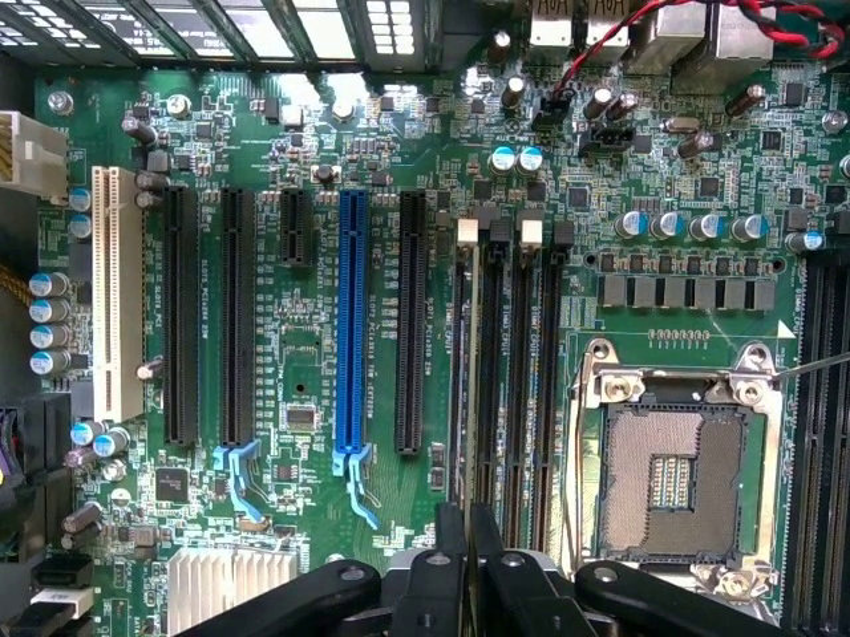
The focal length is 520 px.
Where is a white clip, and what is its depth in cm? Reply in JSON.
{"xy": [466, 231], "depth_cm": 16.8}
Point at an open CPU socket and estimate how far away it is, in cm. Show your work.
Location: (671, 483)
Edges: (566, 463), (778, 473)
Size in pixels = sqrt((778 - 566)^2 + (473 - 463)^2) = 212 px
True size ≈ 7.8 cm
Depth = focal length * true size / size in pixels = 520 * 7.8 / 212 = 19.1 cm
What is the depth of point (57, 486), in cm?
18.5
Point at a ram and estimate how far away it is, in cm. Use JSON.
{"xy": [464, 385], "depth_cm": 18.9}
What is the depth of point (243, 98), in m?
0.185
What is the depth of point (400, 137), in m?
0.185
